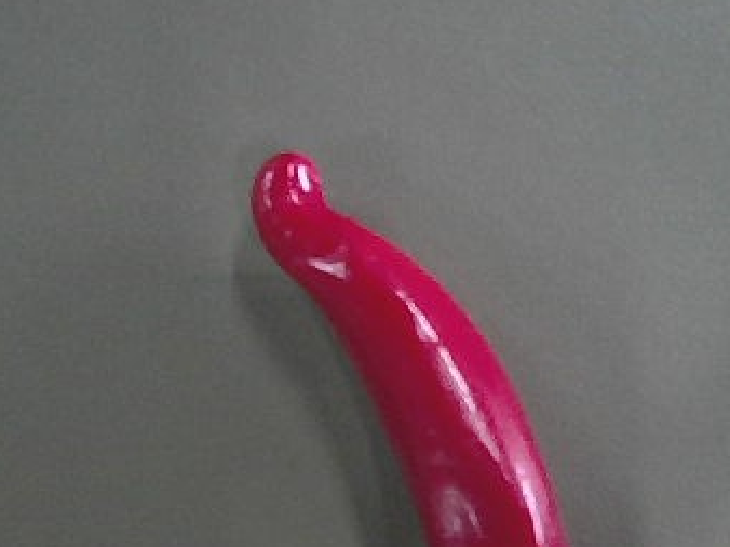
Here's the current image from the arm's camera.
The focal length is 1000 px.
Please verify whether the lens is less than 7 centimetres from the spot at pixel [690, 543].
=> no
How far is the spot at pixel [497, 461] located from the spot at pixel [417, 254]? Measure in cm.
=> 4.2
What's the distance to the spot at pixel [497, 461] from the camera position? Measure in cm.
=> 14.7
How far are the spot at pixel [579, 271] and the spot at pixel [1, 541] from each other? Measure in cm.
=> 10.8
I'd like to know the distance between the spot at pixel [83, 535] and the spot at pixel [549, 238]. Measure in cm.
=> 9.4
